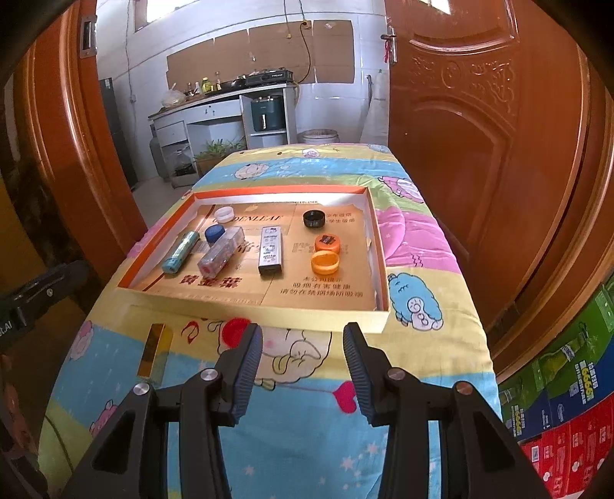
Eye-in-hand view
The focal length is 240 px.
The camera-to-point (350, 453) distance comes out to 12.8 centimetres.
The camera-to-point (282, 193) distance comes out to 36.0 centimetres.
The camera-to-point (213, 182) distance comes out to 49.4 centimetres.
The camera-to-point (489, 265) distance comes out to 48.7 centimetres.
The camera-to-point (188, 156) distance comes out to 174.6 centimetres.
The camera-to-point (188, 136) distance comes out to 154.5 centimetres.
